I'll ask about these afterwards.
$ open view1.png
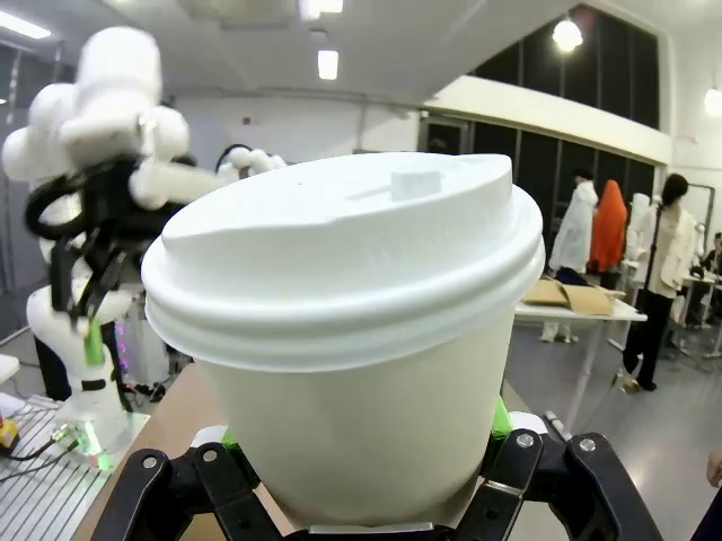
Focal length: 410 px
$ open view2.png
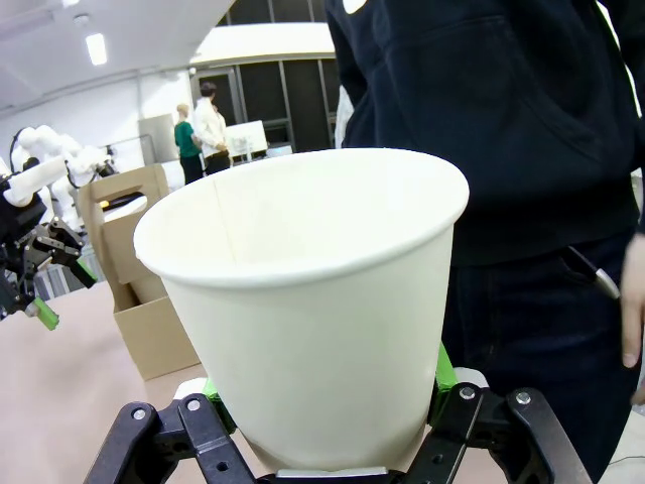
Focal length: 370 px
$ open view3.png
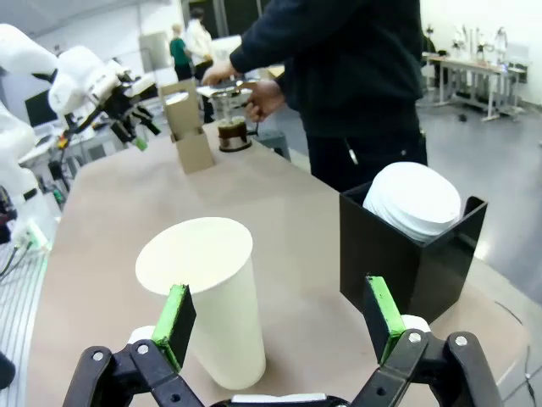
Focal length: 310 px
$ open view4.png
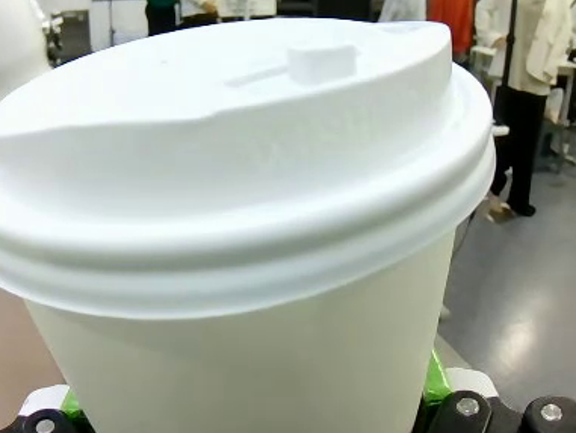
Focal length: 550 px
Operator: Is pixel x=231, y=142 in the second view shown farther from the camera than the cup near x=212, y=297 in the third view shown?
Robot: yes
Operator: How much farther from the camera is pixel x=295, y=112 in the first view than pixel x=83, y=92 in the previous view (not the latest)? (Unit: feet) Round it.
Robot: 18
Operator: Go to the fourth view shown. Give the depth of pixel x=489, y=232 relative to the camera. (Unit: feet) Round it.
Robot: 10
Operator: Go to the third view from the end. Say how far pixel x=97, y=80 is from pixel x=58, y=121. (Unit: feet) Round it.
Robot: 3
